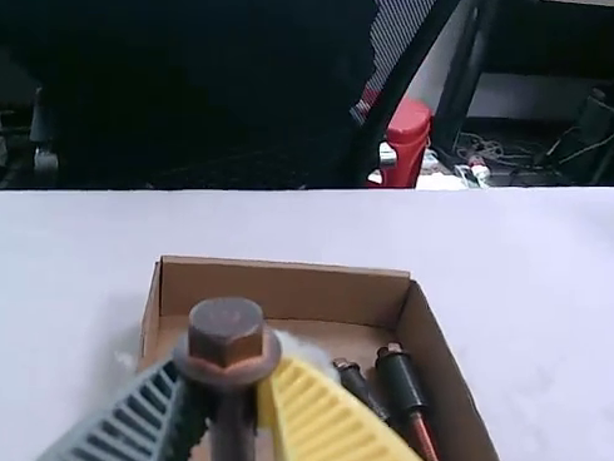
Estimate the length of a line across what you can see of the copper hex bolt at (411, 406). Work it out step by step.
Actual size: about 1.7 cm
Edge pixels: (395, 413), (426, 401)
Apparent size = sqrt((426 - 395)^2 + (413 - 401)^2) = 33 px
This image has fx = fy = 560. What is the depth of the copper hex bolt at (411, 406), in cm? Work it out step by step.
Depth = focal length * actual size / apparent size = 560 * 1.7 / 33 = 28.8 cm
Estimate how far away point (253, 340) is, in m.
0.113
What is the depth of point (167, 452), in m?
0.096
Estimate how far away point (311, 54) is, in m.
0.684
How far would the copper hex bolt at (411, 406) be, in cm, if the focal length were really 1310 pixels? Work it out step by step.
Depth = focal length * actual size / apparent size = 1310 * 1.7 / 33 = 67.5 cm
